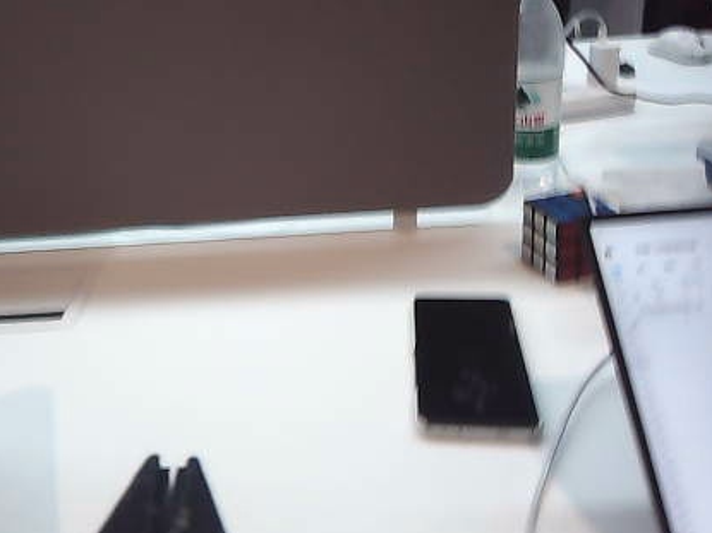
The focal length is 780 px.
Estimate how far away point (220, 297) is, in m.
0.664
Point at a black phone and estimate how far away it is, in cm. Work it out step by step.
Position in the image: (474, 364)
Opposite edges: (414, 368), (525, 368)
Size in the image = 525 - 414 = 111 px
True size: about 7.3 cm
Depth = focal length * true size / size in the image = 780 * 7.3 / 111 = 51.3 cm
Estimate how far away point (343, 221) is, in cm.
77.8
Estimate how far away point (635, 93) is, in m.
1.001
